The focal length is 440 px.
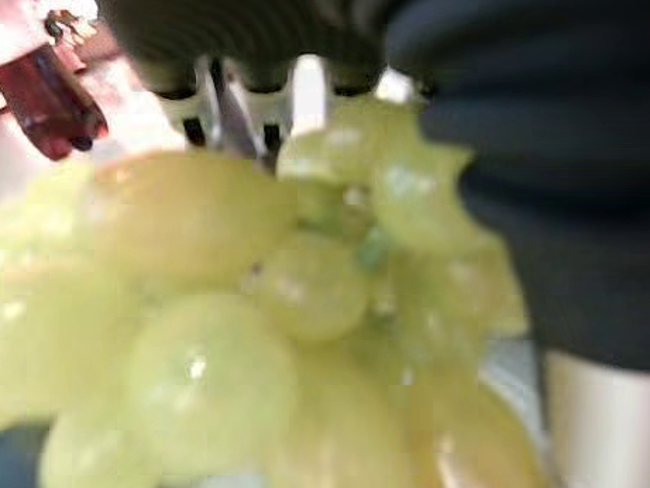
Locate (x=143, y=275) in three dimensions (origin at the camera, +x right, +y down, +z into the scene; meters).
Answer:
(-0.036, 0.006, 0.086)

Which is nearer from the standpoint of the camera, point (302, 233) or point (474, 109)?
point (474, 109)

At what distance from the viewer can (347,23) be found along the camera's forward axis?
6.9 centimetres

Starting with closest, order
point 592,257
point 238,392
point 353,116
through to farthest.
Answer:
point 592,257 < point 238,392 < point 353,116

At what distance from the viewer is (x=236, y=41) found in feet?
0.291

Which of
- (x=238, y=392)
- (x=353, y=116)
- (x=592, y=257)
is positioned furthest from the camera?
(x=353, y=116)

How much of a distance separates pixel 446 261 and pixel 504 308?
0.016 meters

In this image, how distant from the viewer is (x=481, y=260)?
0.302 ft

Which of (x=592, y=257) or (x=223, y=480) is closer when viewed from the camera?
(x=592, y=257)

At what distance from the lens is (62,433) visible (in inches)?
3.45

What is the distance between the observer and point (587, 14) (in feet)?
0.149

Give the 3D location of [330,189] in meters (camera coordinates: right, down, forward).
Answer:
(0.001, -0.012, 0.106)

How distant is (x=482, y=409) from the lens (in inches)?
3.43

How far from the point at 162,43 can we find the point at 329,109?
0.152 ft

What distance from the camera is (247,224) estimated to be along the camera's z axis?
0.087m

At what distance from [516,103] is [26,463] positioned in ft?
0.651

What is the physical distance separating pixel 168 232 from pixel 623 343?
0.239 feet

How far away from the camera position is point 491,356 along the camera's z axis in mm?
128

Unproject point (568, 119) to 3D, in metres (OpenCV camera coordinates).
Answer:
(0.026, -0.013, 0.051)

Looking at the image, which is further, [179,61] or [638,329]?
[179,61]

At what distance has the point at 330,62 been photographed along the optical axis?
95mm
